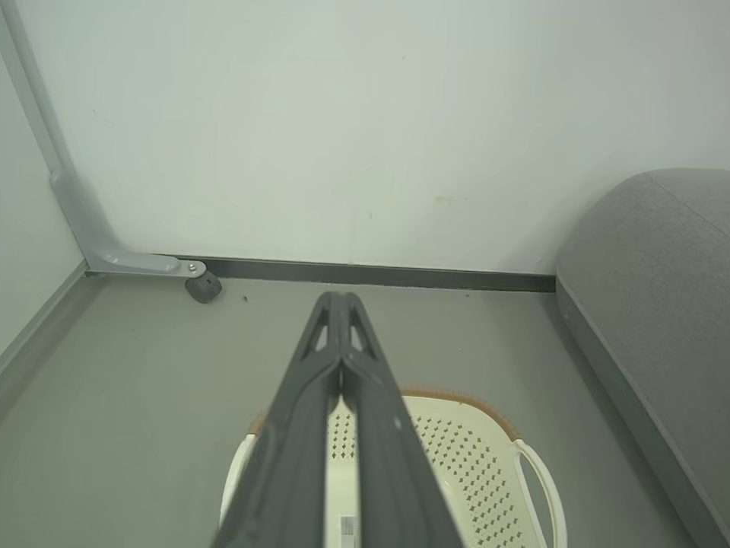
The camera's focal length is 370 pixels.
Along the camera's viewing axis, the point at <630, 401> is 21.7 in out.
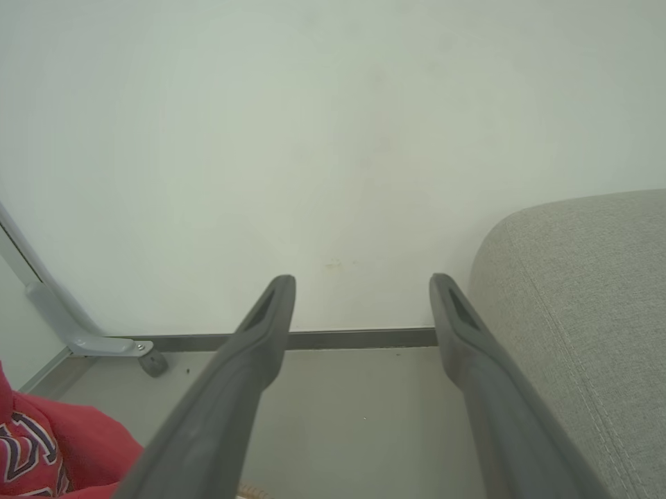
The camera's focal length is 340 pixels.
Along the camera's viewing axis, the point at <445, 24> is 16.2 in out.
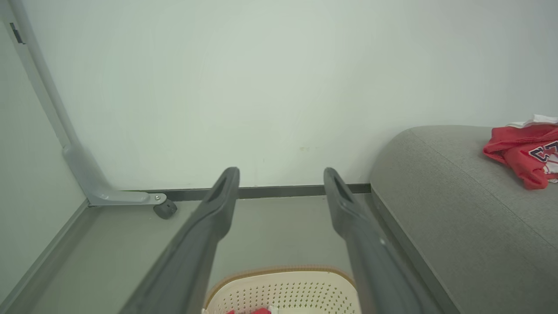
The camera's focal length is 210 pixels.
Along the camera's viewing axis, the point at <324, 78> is 22.2 in out.
